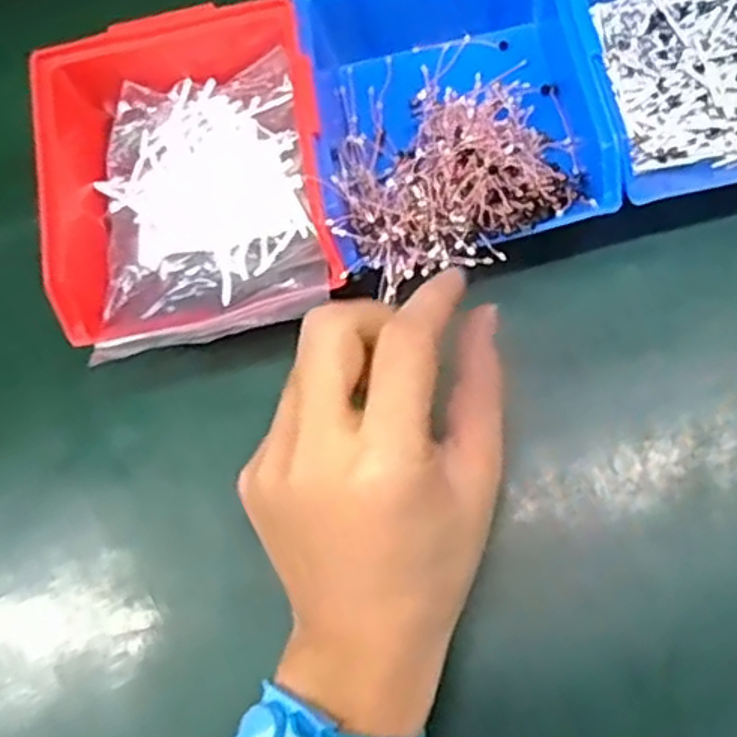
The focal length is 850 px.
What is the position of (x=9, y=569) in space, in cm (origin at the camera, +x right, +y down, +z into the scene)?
(-15.0, 8.3, 39.8)

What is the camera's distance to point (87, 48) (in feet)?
1.273

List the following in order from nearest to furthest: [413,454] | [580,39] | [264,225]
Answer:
[413,454], [580,39], [264,225]

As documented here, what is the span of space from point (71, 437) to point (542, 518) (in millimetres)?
211

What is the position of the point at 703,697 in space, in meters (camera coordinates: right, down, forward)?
(0.131, 0.127, 0.338)

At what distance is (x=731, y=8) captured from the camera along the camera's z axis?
0.390m

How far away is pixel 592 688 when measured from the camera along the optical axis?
344 millimetres

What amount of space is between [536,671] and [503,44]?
0.954 ft

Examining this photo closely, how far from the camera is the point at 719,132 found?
377 mm

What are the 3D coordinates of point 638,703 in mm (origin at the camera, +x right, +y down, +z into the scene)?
(106, 130, 342)

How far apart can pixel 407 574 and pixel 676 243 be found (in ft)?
0.710

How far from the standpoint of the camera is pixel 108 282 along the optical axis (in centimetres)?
37.9

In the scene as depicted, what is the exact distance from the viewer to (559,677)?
346 millimetres

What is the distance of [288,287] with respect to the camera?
1.188ft

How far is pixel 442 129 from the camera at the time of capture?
38.3 centimetres

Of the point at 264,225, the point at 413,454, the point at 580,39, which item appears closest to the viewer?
the point at 413,454

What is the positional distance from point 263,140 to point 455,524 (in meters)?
0.200

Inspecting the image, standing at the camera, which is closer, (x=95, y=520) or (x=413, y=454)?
(x=413, y=454)

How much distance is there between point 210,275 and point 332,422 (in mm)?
120

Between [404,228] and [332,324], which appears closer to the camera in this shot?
[332,324]

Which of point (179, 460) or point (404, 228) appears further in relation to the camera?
point (179, 460)

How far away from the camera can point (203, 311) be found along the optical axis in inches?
14.45

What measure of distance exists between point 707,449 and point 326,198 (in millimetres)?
193
